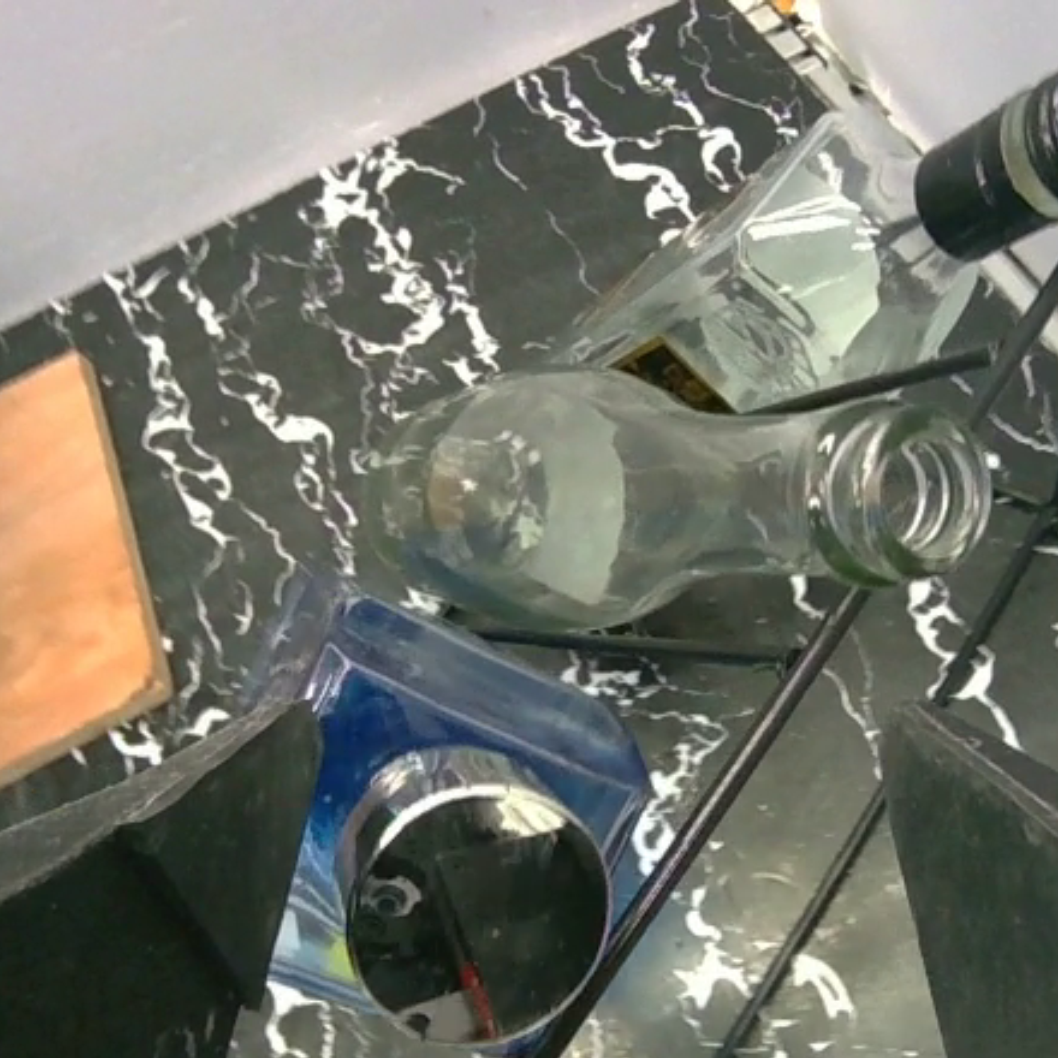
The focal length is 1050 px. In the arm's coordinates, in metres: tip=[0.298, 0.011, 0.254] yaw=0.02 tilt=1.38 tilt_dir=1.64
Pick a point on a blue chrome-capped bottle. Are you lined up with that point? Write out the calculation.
Blue chrome-capped bottle: pixel (467, 878)
Spot straight below the gripper: (741, 968)
Gap right in the picture ≈ -0.009 m
Gap up in the picture ≈ -0.025 m (as if seen from straight overhead; perspective puts the point's pixel above the landing spot)
Picture right, in the arm's axes = (cos(yaw), sin(yaw)) = (cos(0.02), sin(0.02)) = (1.000, 0.020)
Picture up, in the arm's axes = (-sin(yaw), cos(yaw)) = (-0.020, 1.000)
Move = gap right × picture right + gap up × picture up = -0.009 × (1.000, 0.020) + (-0.025) × (-0.020, 1.000) = (-0.008, -0.025) m
Goal = tip + move = (0.298, 0.011) + (-0.008, -0.025) = (0.290, -0.014) m
Length of the move = √((-0.008)² + (-0.025)²) = 0.026 m
Lined up (within 0.02 m)? 0.026 ≥ 0.02, so no
